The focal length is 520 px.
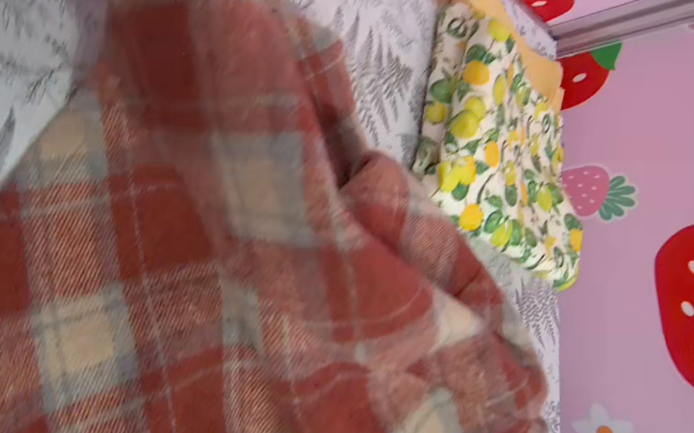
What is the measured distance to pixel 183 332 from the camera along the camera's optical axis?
9.50 inches

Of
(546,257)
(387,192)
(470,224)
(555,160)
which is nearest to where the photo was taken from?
(387,192)

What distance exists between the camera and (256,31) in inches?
7.50

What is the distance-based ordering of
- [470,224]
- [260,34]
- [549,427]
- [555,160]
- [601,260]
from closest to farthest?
[260,34]
[470,224]
[555,160]
[549,427]
[601,260]

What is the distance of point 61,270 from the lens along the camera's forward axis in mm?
216

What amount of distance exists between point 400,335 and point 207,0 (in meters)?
0.155

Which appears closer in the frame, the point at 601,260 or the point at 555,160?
the point at 555,160

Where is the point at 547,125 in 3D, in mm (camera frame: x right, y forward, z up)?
(197, 598, 89)

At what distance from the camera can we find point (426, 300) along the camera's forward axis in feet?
0.800

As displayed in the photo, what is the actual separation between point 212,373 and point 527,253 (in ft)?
1.175

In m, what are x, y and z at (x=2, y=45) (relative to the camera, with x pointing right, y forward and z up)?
(-0.157, 0.207, 0.074)

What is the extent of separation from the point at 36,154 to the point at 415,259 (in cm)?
19.2

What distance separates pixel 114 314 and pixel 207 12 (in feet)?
0.445

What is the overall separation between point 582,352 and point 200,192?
0.644 m

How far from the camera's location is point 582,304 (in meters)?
0.749

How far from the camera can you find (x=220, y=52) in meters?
0.188

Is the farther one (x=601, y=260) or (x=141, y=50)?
(x=601, y=260)

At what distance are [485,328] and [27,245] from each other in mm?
230

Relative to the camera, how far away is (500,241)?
19.40 inches

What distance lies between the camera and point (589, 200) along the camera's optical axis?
0.764 metres

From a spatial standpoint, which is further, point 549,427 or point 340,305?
point 549,427

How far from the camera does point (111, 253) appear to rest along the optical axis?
0.234 metres

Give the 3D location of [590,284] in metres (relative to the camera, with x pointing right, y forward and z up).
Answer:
(0.294, 0.748, -0.079)
